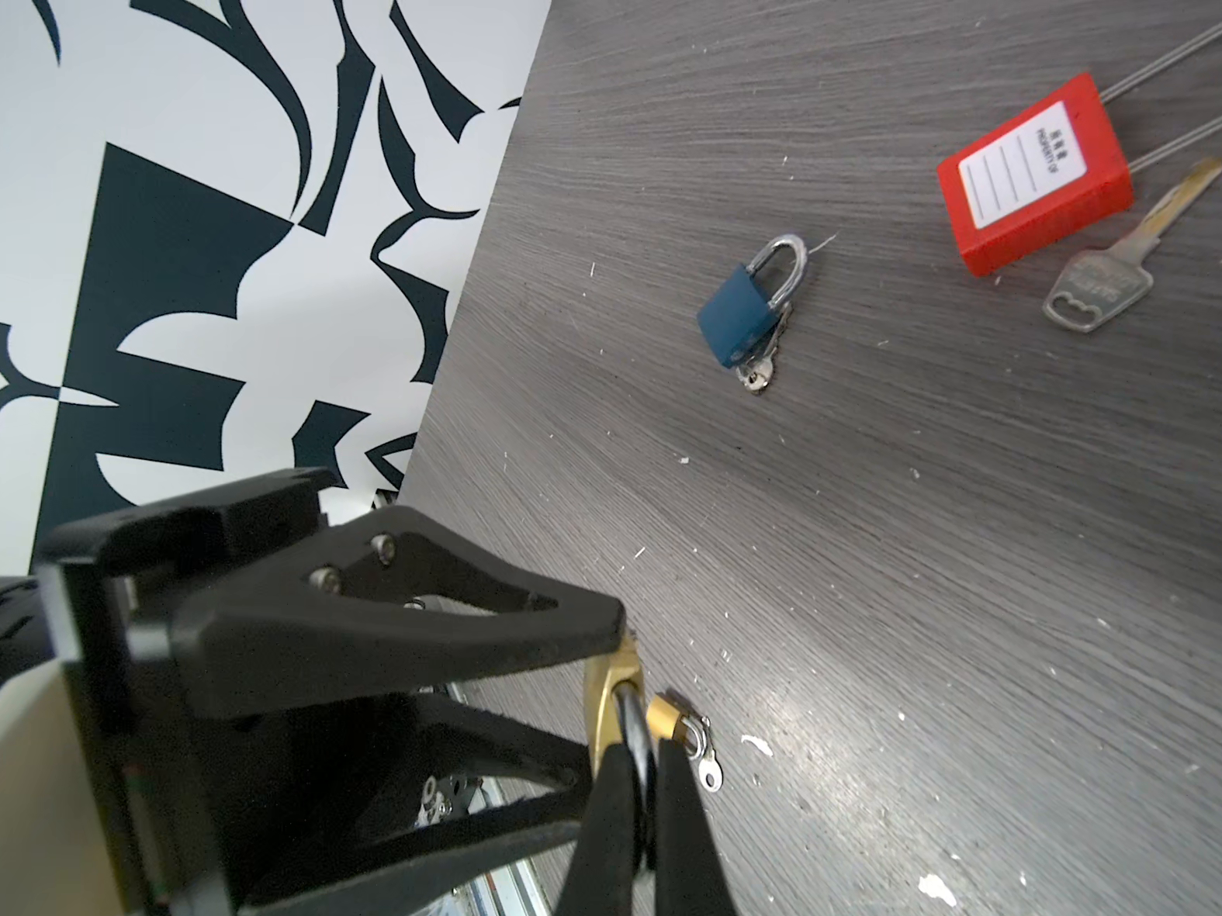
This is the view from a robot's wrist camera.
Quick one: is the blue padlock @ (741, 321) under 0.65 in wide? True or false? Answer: False
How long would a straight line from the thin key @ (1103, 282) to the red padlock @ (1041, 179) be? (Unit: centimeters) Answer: That's roughly 3.6 cm.
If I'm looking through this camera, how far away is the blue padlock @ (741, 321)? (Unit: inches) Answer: It's 10.2 in away.
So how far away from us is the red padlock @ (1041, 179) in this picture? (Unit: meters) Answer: It's roughly 0.166 m from the lens.
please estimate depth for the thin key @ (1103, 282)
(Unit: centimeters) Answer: It's roughly 16.5 cm from the lens.
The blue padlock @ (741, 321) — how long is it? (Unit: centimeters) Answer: It comes to about 6.1 cm.
